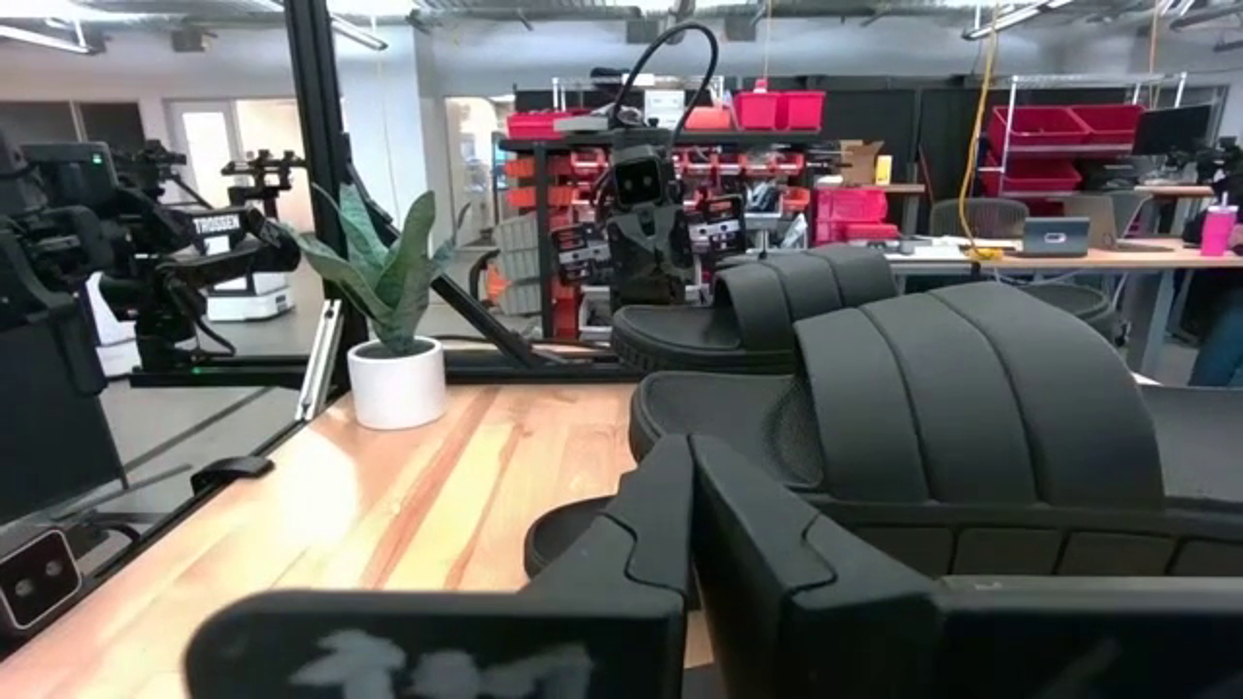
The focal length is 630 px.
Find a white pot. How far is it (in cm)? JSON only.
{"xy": [395, 385], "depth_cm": 62.0}
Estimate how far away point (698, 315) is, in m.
0.333
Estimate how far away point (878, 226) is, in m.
2.235
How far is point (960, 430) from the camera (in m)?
0.152
